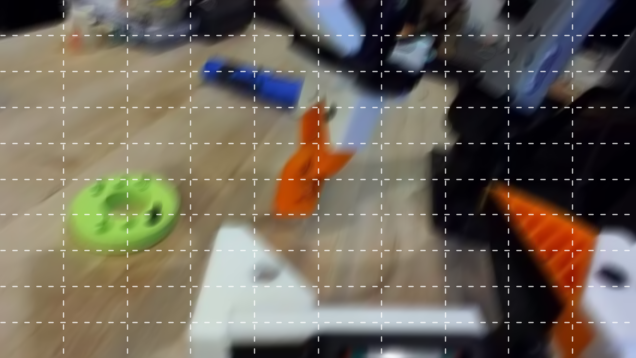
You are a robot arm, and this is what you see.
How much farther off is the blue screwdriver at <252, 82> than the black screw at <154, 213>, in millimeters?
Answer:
Close to 254 mm.
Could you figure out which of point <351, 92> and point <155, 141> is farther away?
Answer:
My answer is point <155, 141>.
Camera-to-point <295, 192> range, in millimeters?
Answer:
346 mm or so.
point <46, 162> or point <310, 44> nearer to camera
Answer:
It looks like point <310, 44> is nearer.
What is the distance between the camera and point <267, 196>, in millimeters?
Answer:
It's roughly 416 mm from the lens.
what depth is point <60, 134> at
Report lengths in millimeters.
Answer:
416 mm or so.
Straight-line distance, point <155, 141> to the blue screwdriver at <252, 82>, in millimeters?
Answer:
197 mm
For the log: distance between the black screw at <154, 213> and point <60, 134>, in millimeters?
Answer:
Roughly 194 mm in a straight line.
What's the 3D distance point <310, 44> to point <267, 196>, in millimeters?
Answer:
About 186 mm.
